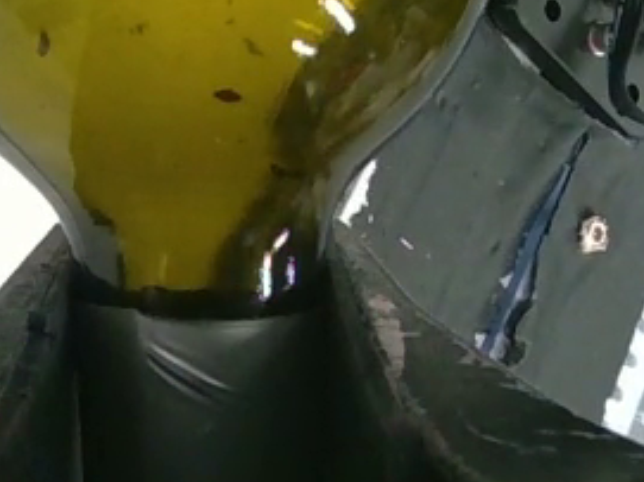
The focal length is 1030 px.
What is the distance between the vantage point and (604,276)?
12.16 inches

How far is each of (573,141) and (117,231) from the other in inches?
8.38

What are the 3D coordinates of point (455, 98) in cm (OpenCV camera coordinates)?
(3.4, -3.7, 27.0)

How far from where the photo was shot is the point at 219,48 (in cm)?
9.4

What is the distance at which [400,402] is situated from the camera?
86mm

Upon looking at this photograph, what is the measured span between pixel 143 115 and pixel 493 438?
1.71 inches

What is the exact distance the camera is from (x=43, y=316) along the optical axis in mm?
106

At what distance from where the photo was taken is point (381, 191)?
0.844 feet

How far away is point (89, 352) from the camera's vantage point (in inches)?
3.95

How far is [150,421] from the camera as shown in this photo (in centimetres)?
8.2

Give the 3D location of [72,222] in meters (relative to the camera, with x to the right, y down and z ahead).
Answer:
(-0.027, -0.002, 0.109)

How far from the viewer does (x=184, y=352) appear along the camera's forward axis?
0.333ft

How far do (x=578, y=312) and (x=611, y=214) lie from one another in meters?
0.03

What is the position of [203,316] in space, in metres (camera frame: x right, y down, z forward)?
(-0.012, 0.007, 0.104)

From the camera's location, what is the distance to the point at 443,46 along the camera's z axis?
0.359ft

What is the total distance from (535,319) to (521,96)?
0.06m
